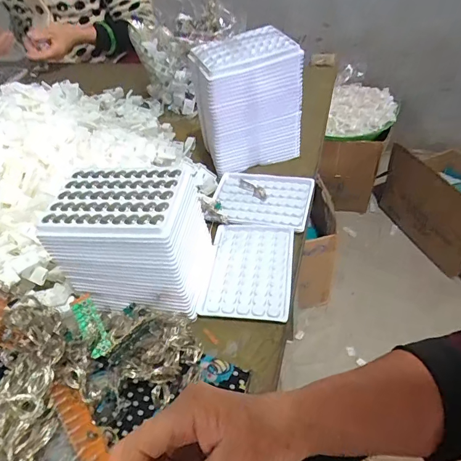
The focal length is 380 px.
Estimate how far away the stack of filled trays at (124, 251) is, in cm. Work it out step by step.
Edges: (37, 237), (211, 237)
True span ≈ 17.9 cm
Apparent span = 211 − 37 = 174 px
Distance = focal length × true span / apparent span = 380 × 17.9 / 174 = 39.1 cm
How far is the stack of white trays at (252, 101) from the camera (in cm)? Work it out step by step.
Edges: (243, 32), (243, 171)
True span ≈ 19.9 cm
Apparent span = 171 − 32 = 139 px
Distance = focal length × true span / apparent span = 380 × 19.9 / 139 = 54.4 cm
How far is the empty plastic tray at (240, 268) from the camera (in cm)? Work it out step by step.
Edges: (247, 225), (247, 319)
True span ≈ 10.8 cm
Apparent span = 319 − 225 = 94 px
Distance = focal length × true span / apparent span = 380 × 10.8 / 94 = 43.7 cm
